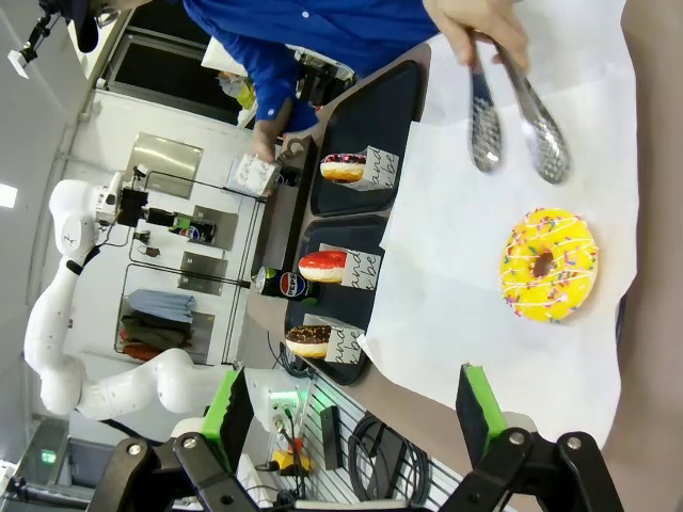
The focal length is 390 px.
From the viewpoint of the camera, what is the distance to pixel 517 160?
0.35m

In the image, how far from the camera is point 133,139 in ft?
12.61

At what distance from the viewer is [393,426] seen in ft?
1.51

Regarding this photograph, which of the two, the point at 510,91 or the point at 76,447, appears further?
the point at 76,447

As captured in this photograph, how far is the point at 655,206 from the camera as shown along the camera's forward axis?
22.7 cm

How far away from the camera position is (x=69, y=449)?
11.689 feet

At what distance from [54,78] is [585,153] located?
4.05m

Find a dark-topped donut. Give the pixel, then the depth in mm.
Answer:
(311,339), 562 mm

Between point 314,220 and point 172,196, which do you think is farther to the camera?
point 172,196

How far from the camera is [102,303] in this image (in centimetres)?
385.6

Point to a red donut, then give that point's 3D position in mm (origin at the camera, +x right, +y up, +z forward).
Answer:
[324,265], at (-25, -2, 559)

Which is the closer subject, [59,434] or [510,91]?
[510,91]

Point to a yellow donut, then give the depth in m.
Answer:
(550, 265), 0.282 m

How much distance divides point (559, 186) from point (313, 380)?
0.84 meters

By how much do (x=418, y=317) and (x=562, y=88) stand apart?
294 millimetres

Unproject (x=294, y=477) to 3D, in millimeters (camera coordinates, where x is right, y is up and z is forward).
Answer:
(-136, -600, 966)

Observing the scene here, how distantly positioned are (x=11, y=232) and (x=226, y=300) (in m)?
2.60

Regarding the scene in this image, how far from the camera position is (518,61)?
11.44 inches

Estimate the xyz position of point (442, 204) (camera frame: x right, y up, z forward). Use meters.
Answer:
(0.112, 0.067, 0.420)

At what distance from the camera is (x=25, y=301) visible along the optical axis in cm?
316.1

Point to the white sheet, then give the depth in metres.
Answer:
[448,267], 0.405 metres
